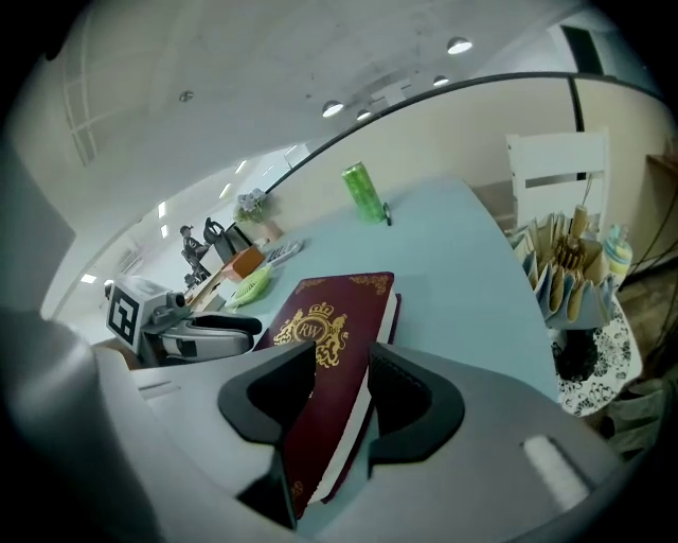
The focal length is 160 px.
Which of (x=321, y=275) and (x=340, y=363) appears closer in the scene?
(x=340, y=363)

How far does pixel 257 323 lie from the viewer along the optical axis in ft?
0.669

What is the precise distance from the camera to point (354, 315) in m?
0.152

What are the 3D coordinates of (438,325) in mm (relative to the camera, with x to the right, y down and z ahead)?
(100, 63, 141)

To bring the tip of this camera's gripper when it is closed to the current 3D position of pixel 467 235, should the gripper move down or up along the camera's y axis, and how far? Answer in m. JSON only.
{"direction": "up", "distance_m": 0.094}

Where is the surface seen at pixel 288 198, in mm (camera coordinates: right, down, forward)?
(-248, -313, 722)

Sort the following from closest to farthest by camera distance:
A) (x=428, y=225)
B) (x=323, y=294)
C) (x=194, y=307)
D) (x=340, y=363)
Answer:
(x=340, y=363) → (x=323, y=294) → (x=428, y=225) → (x=194, y=307)

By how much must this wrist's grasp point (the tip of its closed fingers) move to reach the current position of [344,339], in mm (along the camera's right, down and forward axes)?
(12, 17, 29)

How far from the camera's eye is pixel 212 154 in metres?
2.041

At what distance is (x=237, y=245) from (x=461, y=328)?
140.5cm

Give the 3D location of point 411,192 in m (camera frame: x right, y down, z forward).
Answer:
(0.218, -0.214, 0.434)

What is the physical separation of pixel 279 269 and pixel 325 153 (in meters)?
0.454

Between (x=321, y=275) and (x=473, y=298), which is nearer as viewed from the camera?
(x=473, y=298)

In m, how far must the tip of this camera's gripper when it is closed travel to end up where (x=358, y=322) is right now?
0.045

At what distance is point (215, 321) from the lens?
0.632 feet

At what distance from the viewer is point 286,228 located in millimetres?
864

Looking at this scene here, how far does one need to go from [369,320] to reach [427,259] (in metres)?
0.140

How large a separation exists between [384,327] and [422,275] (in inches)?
4.11

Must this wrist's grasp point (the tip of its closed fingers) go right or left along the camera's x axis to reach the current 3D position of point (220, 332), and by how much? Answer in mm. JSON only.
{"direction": "left", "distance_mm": 122}

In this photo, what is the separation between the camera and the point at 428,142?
0.383 m

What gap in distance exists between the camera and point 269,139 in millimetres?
2939

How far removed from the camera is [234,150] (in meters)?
2.362

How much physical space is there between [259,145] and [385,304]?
161.77 inches

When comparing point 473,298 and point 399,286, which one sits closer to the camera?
point 473,298

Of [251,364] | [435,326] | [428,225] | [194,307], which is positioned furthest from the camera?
[194,307]

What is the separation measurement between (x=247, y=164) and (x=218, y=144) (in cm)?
285.7

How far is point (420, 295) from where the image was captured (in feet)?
0.591
